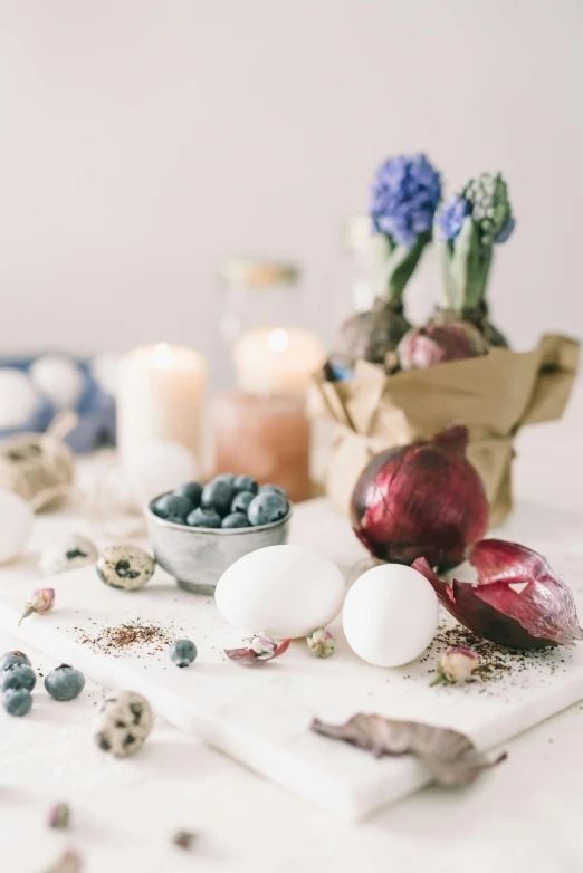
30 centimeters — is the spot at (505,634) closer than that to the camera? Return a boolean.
false
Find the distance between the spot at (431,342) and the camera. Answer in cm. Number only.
79.5
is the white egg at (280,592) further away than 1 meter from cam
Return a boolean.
false
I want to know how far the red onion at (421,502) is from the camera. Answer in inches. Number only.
27.6
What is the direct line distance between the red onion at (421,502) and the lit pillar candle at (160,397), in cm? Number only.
28.1
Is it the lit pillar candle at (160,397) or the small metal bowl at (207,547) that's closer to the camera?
small metal bowl
